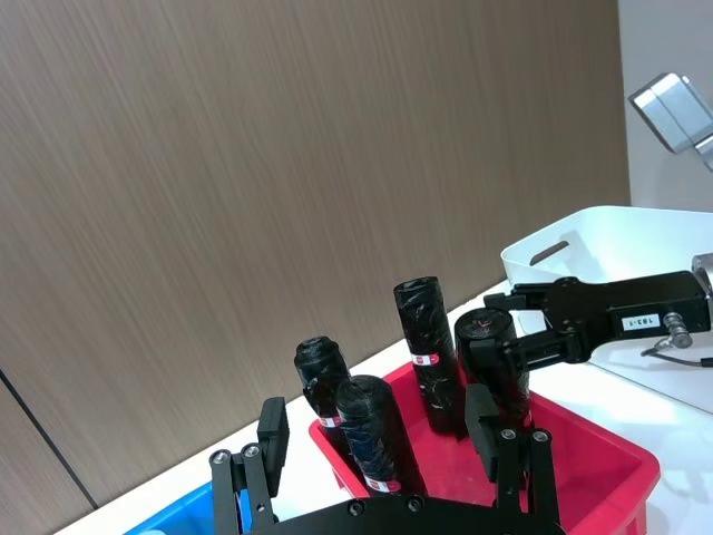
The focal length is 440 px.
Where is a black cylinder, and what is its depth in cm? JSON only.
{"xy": [372, 424], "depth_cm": 29.2}
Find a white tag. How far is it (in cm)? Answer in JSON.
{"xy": [640, 322], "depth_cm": 28.1}
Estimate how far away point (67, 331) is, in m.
0.467
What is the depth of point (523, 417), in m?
0.346
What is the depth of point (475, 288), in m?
0.722
